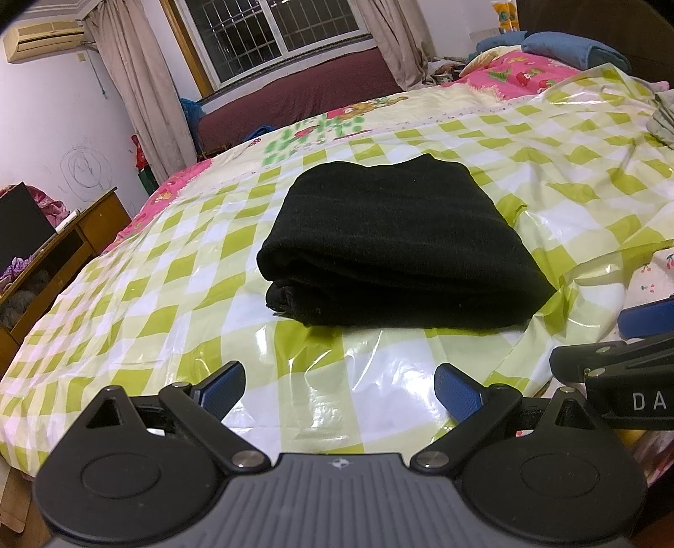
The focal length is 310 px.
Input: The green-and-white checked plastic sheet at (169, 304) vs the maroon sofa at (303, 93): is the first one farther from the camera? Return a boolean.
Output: false
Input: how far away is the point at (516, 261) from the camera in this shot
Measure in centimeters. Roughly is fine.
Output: 19 cm
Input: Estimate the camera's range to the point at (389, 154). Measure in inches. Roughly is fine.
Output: 21 in
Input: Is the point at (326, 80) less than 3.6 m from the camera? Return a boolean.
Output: true
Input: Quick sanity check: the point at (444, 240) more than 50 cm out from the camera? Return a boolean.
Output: false
